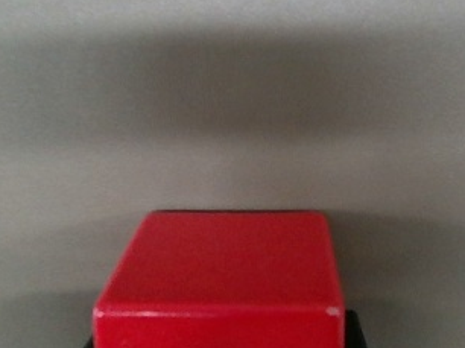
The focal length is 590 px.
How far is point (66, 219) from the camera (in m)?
0.16
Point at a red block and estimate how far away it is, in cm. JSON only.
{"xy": [221, 309], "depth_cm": 11.7}
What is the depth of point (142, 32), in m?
0.15
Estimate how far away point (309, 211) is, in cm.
15.9
